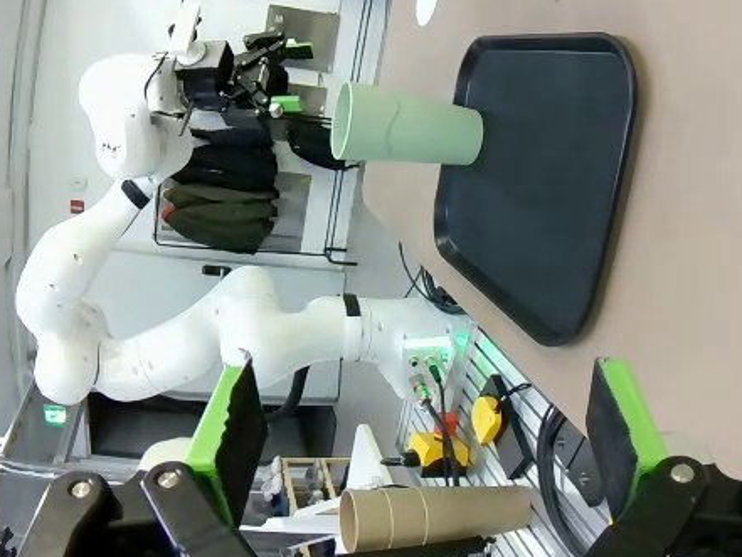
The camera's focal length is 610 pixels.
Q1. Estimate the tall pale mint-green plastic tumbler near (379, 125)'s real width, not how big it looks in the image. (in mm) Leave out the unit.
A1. 69

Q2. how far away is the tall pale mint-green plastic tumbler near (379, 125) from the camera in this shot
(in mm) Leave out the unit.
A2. 627

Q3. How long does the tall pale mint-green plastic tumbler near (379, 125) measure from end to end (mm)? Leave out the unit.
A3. 167

